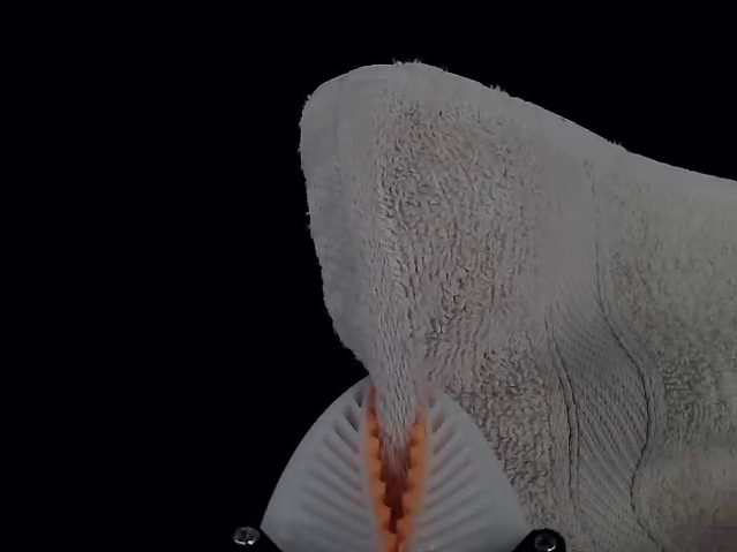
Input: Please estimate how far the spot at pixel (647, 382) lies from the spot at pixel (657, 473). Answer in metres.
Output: 0.026 metres
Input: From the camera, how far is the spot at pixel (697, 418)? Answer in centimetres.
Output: 15.1 centimetres
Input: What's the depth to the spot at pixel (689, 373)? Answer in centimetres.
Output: 15.3 centimetres
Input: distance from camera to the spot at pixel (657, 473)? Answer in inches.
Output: 5.9 inches
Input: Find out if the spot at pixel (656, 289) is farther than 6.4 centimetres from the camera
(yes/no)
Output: yes
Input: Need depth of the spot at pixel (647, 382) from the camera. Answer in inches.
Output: 6.0 inches
